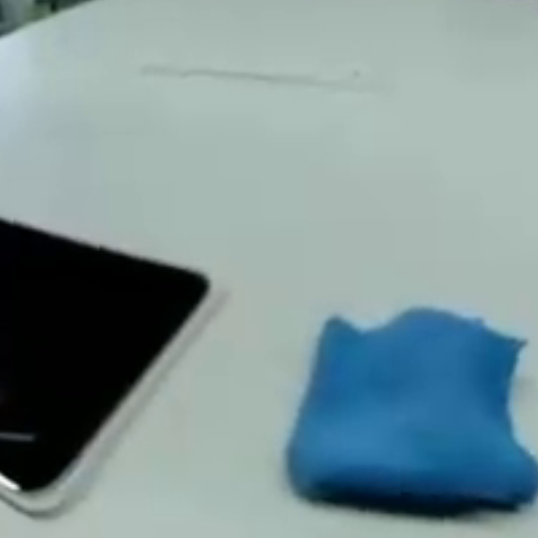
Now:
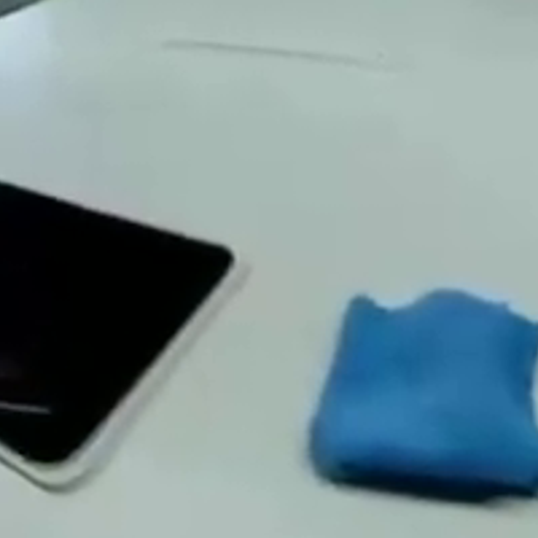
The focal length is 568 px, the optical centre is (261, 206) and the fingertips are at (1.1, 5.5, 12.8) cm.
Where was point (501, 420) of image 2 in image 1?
[478, 437]
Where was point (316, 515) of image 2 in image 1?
[296, 534]
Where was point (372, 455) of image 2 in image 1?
[350, 475]
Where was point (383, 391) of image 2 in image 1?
[359, 411]
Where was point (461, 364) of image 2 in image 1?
[436, 382]
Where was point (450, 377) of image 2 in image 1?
[425, 395]
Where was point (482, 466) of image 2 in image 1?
[461, 482]
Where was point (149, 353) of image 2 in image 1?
[128, 379]
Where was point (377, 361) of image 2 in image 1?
[353, 382]
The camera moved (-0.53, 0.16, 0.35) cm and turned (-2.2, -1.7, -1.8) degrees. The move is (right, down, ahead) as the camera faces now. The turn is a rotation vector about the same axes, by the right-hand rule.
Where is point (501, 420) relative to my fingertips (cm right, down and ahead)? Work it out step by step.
Match in image 1: (478, 437)
Lens distortion: too large to triangulate
Depth ~ 18.9 cm
Right of the camera ~ 9.0 cm
Down from the camera ~ 8.0 cm
From the fingertips = (right, down, depth) - fingertips = (9.0, 8.0, 18.9) - (1.1, 5.5, 12.8) = (7.9, 2.5, 6.1) cm
Between the fingers? no
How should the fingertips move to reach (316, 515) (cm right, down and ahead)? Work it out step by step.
Match in image 1: (296, 534)
Lens distortion: too large to triangulate
Depth ~ 18.7 cm
Right of the camera ~ 2.0 cm
Down from the camera ~ 11.4 cm
From the fingertips = (right, down, depth) - fingertips = (2.0, 11.4, 18.7) - (1.1, 5.5, 12.8) = (0.9, 5.9, 5.9) cm
Between the fingers? no
